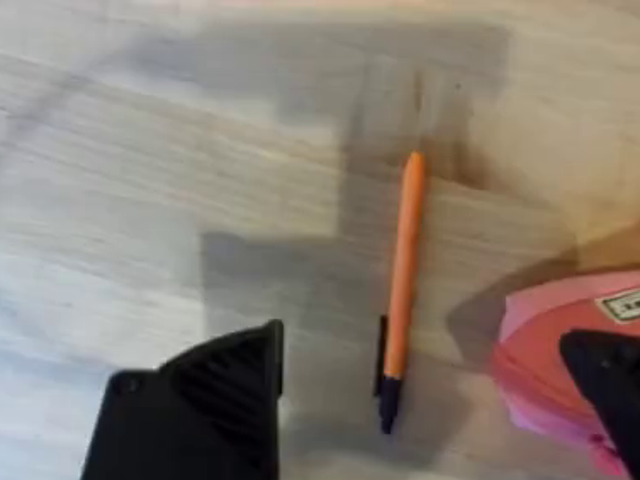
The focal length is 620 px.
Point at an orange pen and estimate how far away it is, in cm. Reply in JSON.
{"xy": [399, 279], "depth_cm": 31.2}
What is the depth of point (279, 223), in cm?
31.1
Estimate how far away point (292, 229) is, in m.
0.312
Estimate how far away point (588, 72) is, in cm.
29.6
